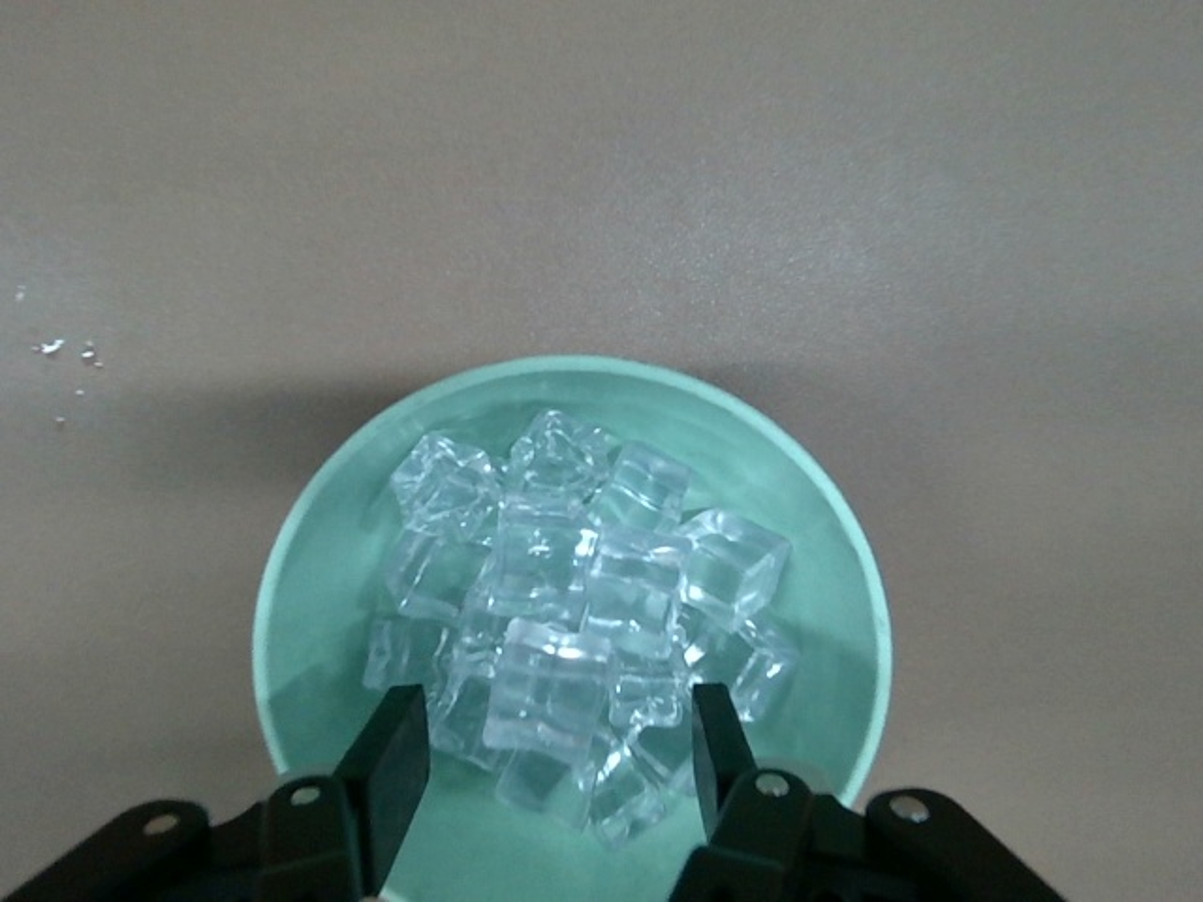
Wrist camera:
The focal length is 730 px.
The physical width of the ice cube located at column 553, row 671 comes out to 1 inch.
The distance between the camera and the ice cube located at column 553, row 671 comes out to 7 inches.
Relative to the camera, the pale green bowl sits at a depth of 7 inches.
